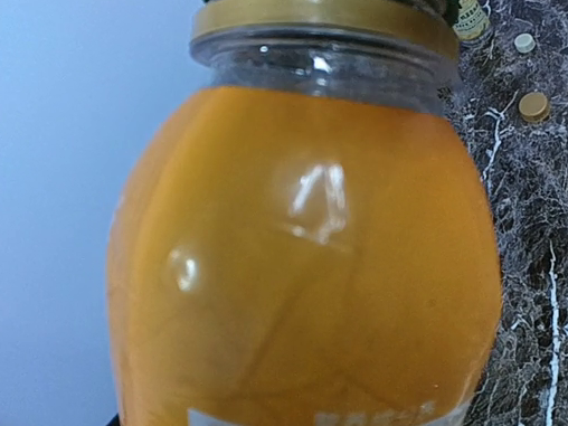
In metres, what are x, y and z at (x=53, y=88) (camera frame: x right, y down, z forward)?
(-0.344, -0.183, 0.479)

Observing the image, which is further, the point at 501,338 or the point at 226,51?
the point at 501,338

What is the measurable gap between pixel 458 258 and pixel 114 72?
60.7 centimetres

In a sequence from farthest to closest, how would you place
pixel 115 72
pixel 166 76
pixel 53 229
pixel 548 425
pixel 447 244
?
pixel 166 76 → pixel 115 72 → pixel 53 229 → pixel 548 425 → pixel 447 244

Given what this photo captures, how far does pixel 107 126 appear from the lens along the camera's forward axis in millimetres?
535

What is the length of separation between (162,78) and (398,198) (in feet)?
2.007

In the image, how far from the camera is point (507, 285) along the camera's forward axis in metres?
0.325

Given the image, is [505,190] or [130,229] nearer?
[130,229]

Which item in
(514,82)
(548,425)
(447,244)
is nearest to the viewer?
(447,244)

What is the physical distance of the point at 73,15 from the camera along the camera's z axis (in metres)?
0.483

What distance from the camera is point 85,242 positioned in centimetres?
52.3

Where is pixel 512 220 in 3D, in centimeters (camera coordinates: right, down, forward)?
(24.0, 1.1, 35.4)

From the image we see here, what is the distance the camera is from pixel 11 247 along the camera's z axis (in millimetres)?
456

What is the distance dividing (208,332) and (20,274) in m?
0.563

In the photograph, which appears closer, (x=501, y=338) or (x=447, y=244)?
(x=447, y=244)

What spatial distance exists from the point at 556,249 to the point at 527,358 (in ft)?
0.345

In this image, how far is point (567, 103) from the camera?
13.95 inches

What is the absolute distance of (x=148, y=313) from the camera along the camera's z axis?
0.051m

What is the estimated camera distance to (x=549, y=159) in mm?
348

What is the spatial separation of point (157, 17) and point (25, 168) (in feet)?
1.084

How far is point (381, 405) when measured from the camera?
0.049 metres

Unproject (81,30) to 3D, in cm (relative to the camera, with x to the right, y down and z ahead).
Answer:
(-31.6, -28.4, 49.5)

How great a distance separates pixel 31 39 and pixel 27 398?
0.560 m
